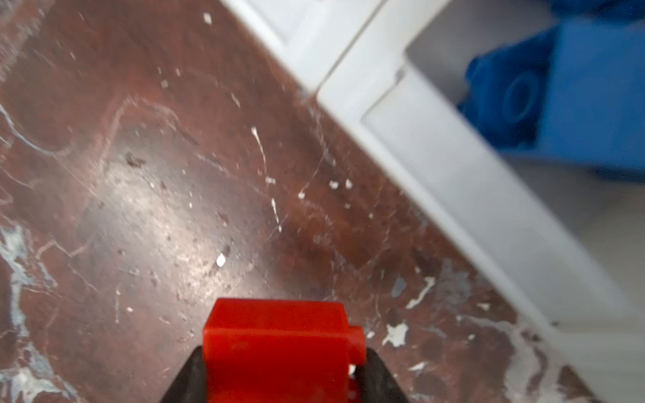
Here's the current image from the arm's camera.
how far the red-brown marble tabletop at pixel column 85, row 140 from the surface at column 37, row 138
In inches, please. I'd say 0.9 inches.
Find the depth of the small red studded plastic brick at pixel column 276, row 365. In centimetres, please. Roughly 8.4 centimetres.
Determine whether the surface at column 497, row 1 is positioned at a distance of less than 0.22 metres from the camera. yes
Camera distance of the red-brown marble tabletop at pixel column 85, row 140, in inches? 5.0 inches or so.
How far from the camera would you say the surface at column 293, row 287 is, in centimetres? Close to 14.2 centimetres.
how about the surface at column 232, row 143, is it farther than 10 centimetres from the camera yes
